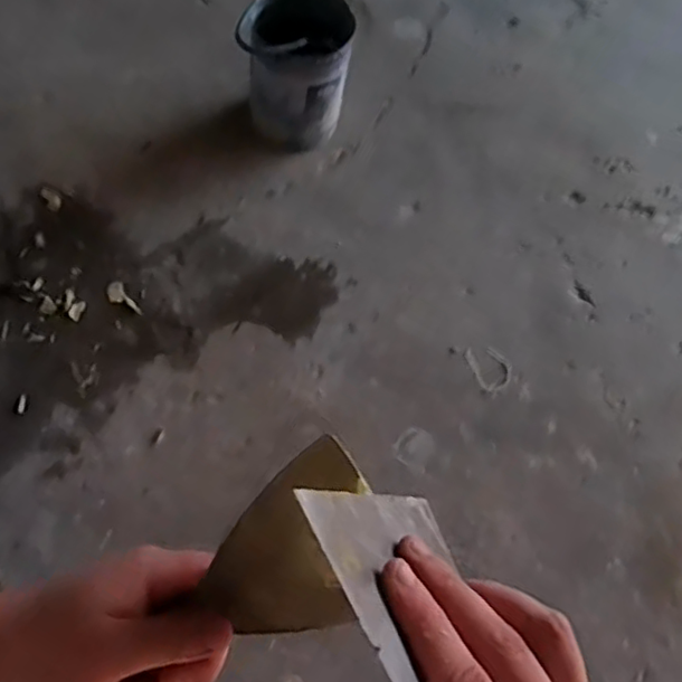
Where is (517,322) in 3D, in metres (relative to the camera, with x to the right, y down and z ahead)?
(0.465, -0.050, 1.830)

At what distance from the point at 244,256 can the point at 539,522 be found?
968 millimetres

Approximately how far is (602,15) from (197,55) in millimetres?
1395

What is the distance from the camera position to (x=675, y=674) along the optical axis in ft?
4.941

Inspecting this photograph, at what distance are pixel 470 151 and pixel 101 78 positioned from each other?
3.689 feet

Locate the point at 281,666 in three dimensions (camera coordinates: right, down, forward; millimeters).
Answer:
(-124, 670, 1413)

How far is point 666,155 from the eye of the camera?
2.150 meters

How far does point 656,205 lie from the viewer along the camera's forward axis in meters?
2.067

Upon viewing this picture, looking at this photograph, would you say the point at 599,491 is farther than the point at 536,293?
No

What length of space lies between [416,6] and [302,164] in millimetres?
797

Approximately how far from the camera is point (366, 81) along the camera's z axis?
6.868 feet

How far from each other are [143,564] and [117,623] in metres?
0.029

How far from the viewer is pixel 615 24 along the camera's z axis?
2.353 m

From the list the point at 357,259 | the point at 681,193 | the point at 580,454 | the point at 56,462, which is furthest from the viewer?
the point at 681,193

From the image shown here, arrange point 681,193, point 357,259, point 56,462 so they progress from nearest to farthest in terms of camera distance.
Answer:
point 56,462 → point 357,259 → point 681,193

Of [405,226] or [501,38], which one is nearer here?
[405,226]

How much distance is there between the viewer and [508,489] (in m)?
1.628

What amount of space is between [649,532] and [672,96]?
1.442 metres

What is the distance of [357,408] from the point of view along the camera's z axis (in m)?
1.680

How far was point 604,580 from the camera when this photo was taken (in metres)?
1.607

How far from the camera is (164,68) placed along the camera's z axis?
6.664ft

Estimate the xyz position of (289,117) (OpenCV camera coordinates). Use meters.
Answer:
(-0.142, -0.608, 1.838)
